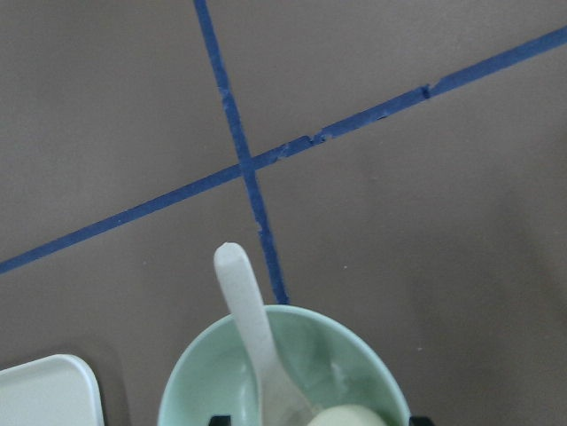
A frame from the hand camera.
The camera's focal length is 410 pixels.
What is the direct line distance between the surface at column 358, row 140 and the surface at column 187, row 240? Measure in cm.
About 14.4 centimetres
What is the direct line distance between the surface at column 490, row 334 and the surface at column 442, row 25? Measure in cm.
About 19.4 centimetres
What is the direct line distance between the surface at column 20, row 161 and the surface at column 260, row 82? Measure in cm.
About 23.8 centimetres
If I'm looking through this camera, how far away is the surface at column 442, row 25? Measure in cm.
About 26.6 centimetres
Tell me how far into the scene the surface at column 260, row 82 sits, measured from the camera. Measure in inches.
About 11.9 inches
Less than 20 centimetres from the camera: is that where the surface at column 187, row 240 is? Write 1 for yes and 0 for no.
0
